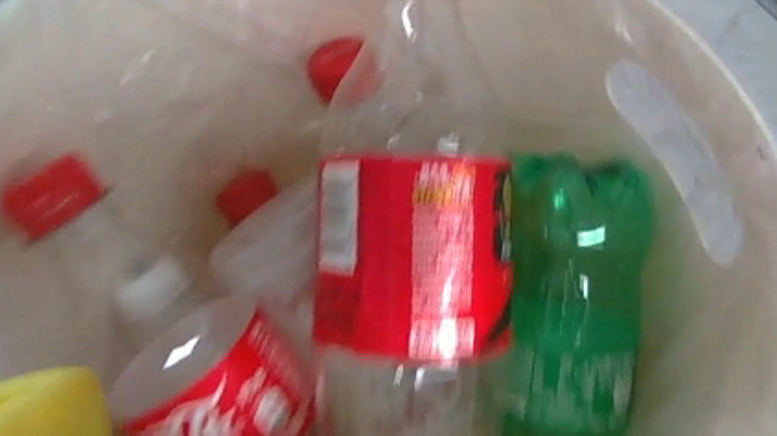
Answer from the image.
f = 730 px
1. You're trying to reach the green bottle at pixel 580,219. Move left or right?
Right.
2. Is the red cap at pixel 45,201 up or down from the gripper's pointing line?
Down.
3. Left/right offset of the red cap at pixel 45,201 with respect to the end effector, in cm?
13.7 centimetres to the left.
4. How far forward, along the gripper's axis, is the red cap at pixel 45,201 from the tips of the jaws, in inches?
5.2 inches.
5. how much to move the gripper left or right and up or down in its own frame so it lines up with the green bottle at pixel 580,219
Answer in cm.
4.4 centimetres to the right / 7.7 centimetres down.
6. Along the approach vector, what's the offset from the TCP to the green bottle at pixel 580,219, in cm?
16.2 centimetres.
